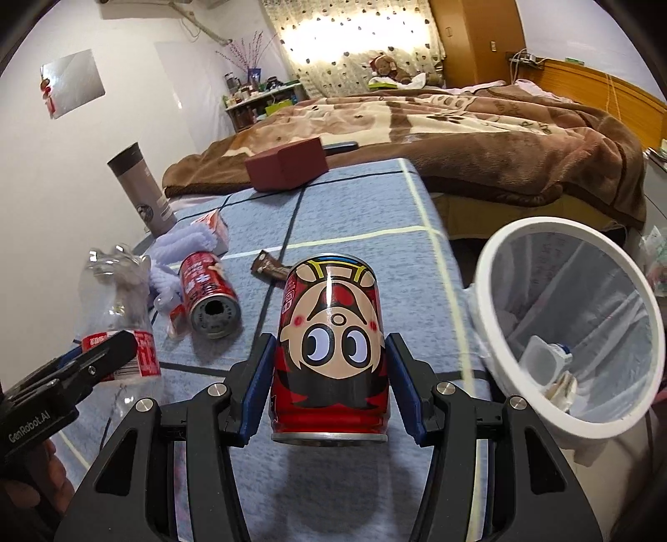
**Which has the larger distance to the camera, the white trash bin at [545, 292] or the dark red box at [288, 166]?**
It would be the dark red box.

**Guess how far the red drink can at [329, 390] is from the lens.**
8.1 centimetres or so.

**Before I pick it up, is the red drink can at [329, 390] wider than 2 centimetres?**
yes

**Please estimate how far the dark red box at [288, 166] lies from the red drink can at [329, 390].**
Around 34.7 centimetres, point to point.

